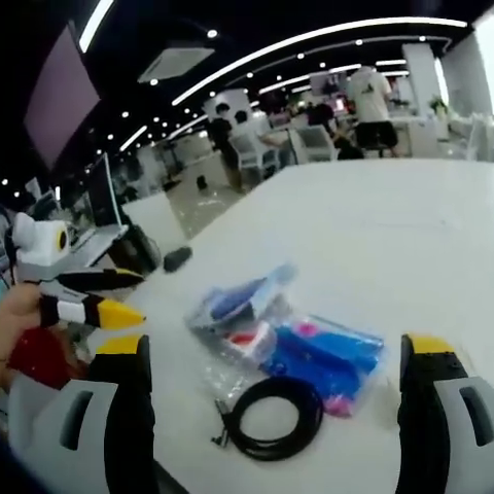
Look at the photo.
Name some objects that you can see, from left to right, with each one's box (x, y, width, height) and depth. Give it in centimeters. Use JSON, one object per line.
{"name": "black computer mouse", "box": [164, 247, 28, 26], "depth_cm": 54.1}
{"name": "blue plastic package", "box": [261, 316, 123, 101], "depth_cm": 20.6}
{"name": "white office chair", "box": [292, 126, 45, 38], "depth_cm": 232.7}

